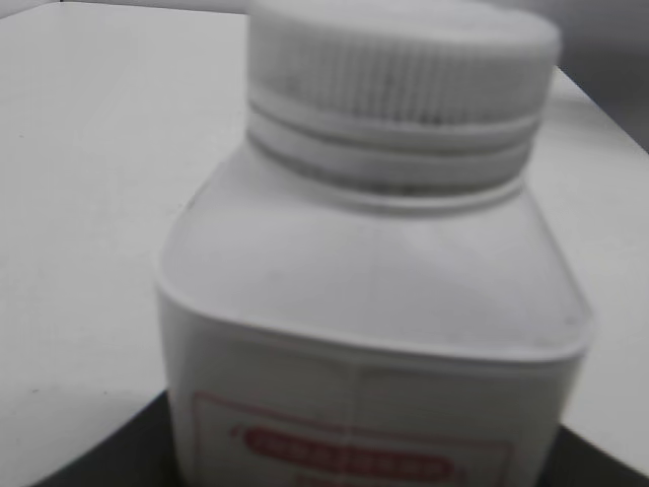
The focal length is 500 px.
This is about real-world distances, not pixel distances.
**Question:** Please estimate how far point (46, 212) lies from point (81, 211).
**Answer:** Close to 1.6 centimeters.

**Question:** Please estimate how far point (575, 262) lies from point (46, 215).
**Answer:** Close to 24.9 centimeters.

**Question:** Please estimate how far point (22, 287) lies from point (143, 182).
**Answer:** Close to 9.1 centimeters.

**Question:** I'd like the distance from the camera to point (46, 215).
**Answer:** Roughly 23.9 centimeters from the viewpoint.

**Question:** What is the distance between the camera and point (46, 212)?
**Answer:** 24.2 centimeters.

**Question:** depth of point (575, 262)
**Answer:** About 23.2 centimeters.

